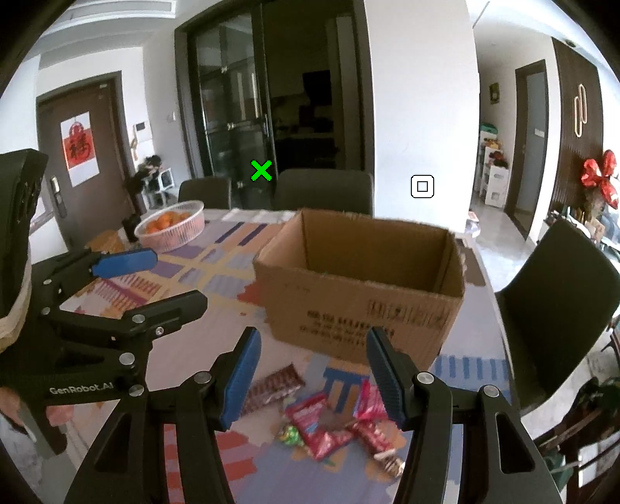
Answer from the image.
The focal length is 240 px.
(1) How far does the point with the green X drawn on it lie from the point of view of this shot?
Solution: The point with the green X drawn on it sits about 1.715 m away.
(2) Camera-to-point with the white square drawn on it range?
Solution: Estimated at 1.234 m.
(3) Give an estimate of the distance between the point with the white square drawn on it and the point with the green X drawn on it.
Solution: It's about 1.174 m.
